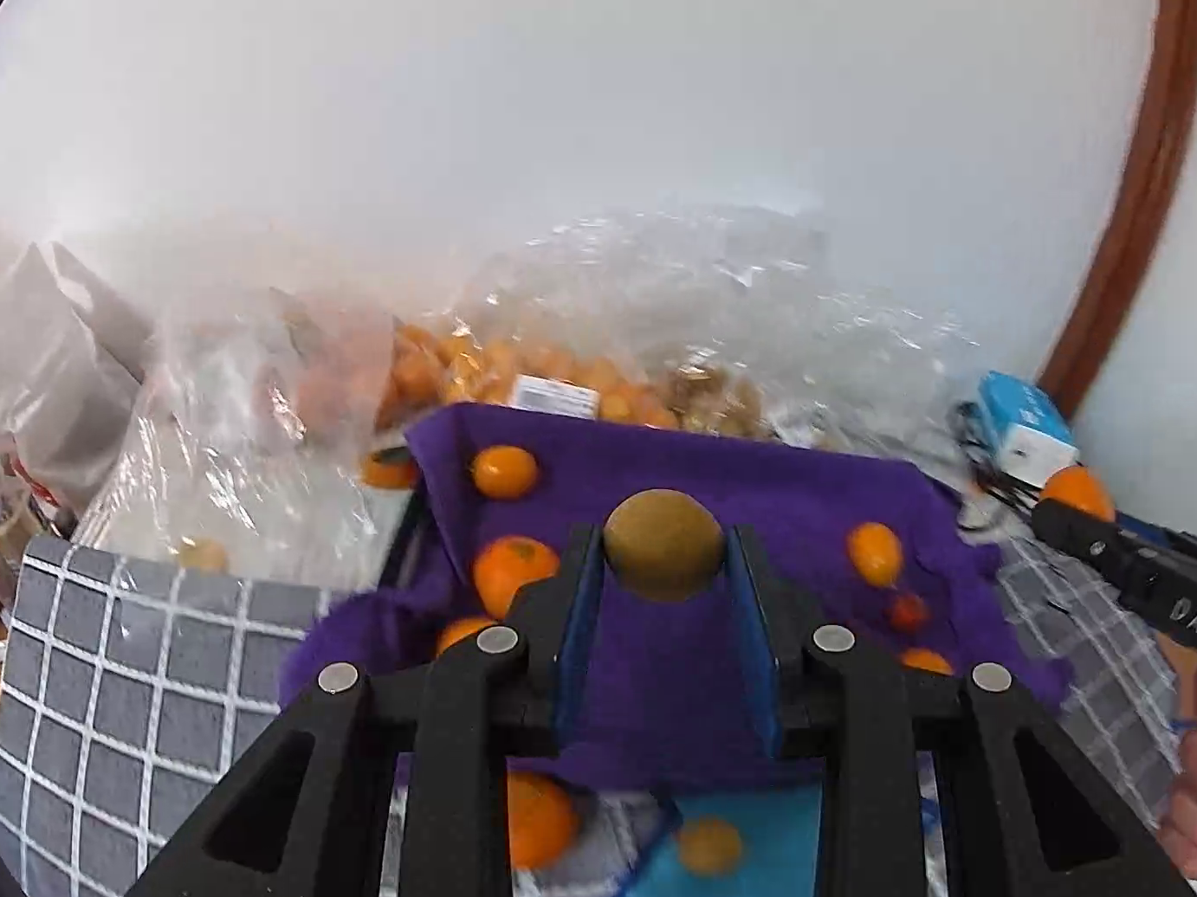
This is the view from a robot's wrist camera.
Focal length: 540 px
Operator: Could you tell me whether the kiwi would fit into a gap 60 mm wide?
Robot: yes
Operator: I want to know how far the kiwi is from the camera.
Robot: 111 mm
